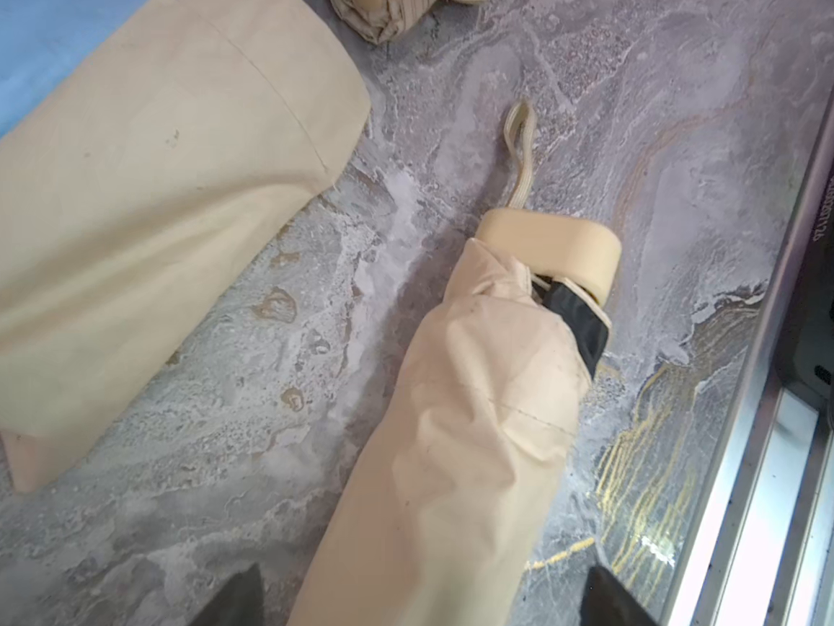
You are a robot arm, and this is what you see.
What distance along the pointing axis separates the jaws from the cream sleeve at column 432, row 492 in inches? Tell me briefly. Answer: It's 1.5 inches.
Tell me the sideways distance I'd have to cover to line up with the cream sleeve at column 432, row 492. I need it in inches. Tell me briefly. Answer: 0.1 inches to the right, more or less.
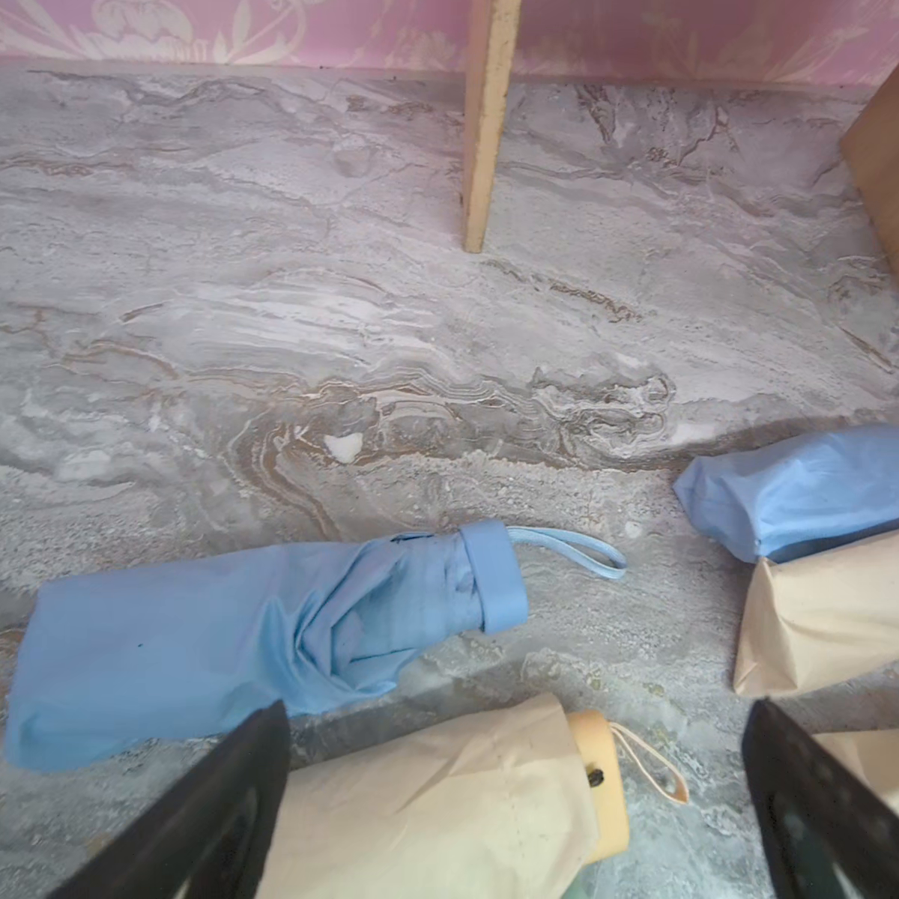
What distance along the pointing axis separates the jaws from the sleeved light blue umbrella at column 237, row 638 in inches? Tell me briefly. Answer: It's 3.3 inches.
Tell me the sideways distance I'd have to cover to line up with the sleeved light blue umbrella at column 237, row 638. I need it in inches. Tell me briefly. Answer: 4.4 inches to the left, more or less.
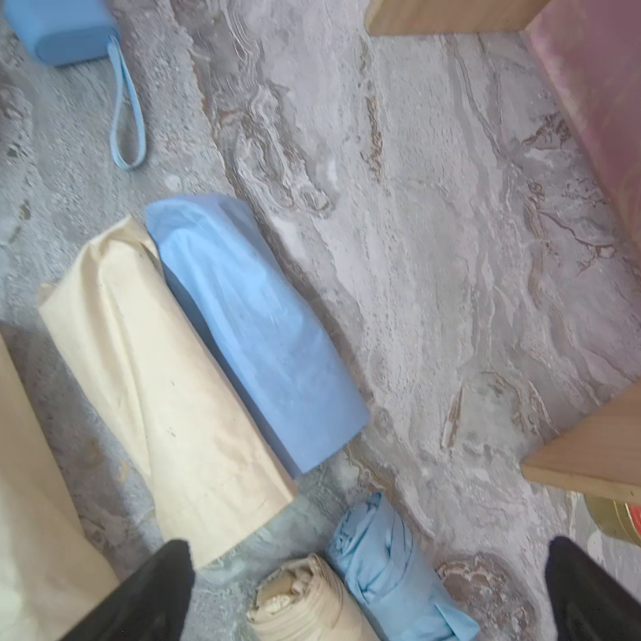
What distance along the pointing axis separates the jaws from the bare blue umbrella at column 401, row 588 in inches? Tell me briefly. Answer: It's 3.4 inches.
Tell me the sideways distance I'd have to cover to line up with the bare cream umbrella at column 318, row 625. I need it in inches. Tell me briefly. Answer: 1.0 inches to the left, more or less.
